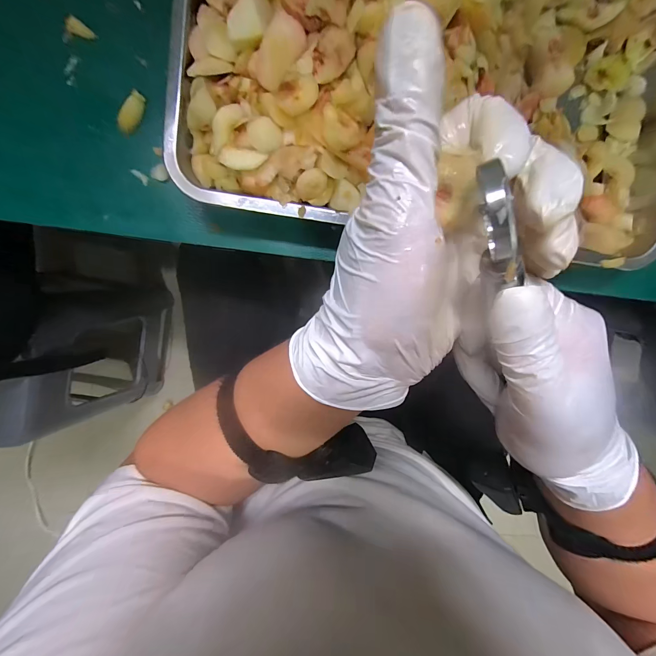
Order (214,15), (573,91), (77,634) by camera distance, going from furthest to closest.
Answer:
(573,91)
(214,15)
(77,634)

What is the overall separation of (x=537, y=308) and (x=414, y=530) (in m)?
0.199

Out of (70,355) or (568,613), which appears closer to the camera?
(568,613)

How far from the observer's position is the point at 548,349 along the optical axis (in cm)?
12.2

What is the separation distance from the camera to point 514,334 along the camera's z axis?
121mm

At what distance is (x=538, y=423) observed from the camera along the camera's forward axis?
132 millimetres

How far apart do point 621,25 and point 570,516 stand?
18.40 inches

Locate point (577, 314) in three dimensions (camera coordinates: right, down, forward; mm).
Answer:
(111, -6, 137)

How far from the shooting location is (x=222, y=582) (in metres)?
0.172

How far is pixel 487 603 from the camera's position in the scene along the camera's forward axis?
18.9 cm

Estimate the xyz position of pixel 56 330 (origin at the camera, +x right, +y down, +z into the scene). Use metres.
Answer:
(-0.545, 0.005, 0.619)

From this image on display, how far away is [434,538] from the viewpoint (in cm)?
22.8

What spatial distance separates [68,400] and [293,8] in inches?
31.38

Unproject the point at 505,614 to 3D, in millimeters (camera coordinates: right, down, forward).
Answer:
(105, 170, 183)

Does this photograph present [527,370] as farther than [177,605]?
No

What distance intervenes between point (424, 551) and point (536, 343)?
0.588 feet

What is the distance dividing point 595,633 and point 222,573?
8.64 inches

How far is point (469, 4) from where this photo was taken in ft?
0.796

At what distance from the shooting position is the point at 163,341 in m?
1.027

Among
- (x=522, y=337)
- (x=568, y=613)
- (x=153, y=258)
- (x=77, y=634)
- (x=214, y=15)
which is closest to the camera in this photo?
(x=522, y=337)

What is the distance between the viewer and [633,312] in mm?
757

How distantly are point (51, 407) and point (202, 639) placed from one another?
0.700 meters

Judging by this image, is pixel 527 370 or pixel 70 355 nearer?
pixel 527 370
